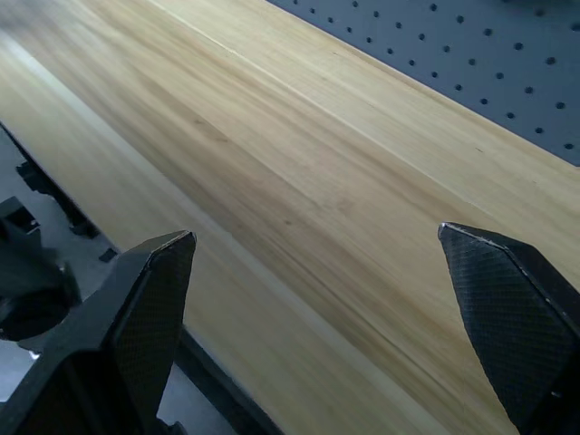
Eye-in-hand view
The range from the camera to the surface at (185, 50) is 0.341 m.
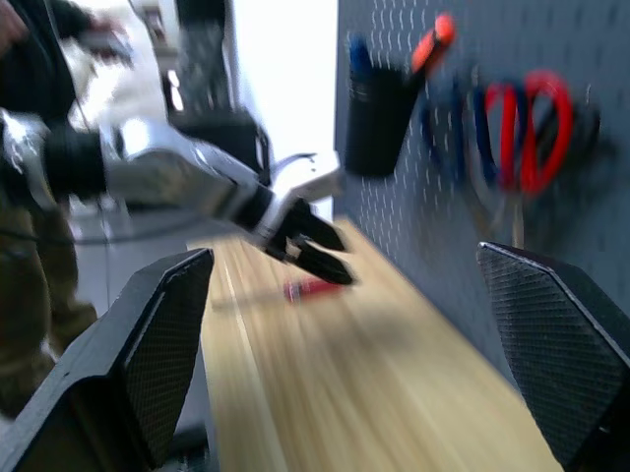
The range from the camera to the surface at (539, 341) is 0.077 m.
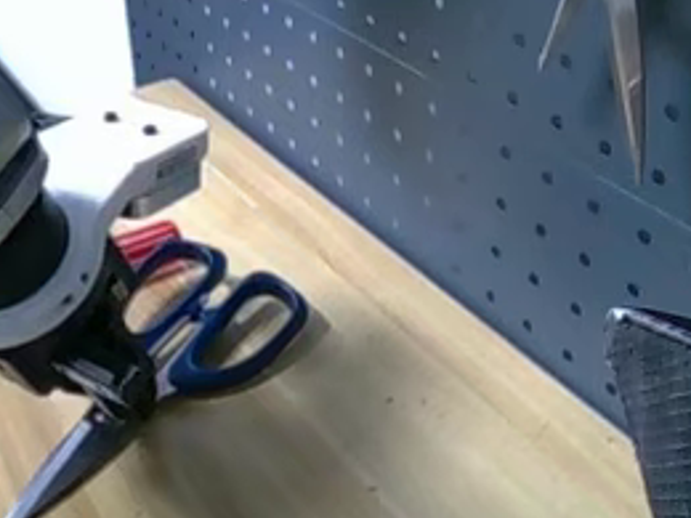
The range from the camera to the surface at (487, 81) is 0.441 m.
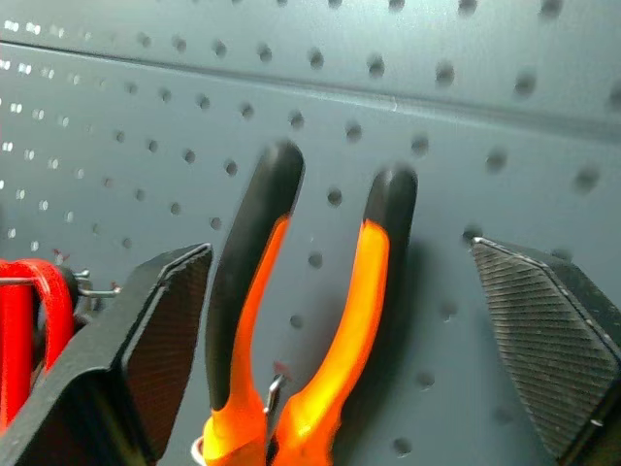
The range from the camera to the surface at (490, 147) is 0.126 m.
